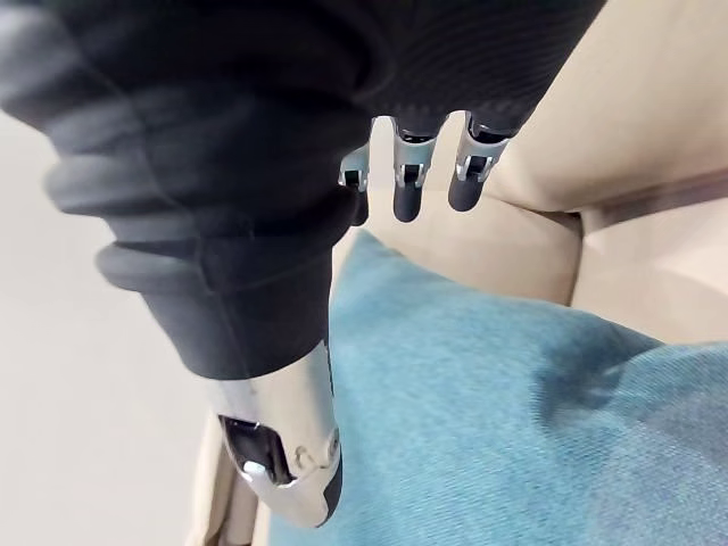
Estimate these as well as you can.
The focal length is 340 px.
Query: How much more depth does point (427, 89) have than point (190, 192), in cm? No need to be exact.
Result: 3
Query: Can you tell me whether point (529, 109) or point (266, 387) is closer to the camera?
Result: point (266, 387)
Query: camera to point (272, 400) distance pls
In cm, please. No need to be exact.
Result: 7
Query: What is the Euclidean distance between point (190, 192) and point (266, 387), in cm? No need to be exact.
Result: 4
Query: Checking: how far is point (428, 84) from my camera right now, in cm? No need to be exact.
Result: 7
